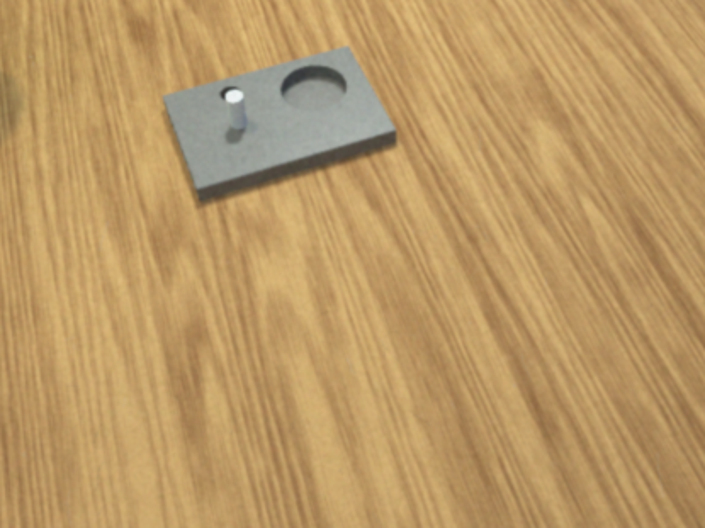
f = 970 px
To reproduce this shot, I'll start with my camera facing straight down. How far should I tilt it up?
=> 36°.
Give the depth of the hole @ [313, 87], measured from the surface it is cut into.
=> 0.8 centimetres.
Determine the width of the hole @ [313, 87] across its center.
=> 3.5 centimetres.
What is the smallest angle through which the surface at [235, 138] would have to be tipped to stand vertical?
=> 89°.
